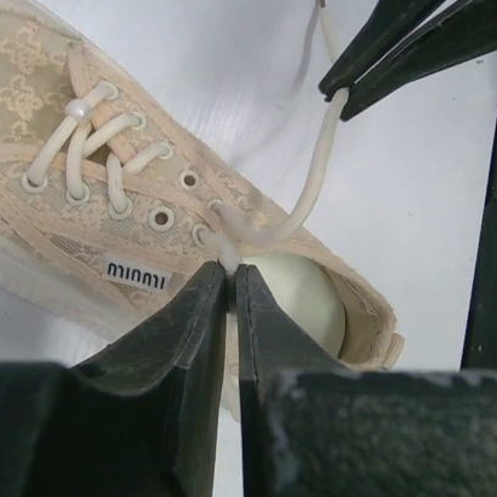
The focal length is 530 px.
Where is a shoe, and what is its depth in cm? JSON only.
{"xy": [42, 171], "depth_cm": 18.4}
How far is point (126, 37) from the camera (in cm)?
26.7
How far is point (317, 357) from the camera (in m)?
0.082
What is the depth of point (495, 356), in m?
0.362
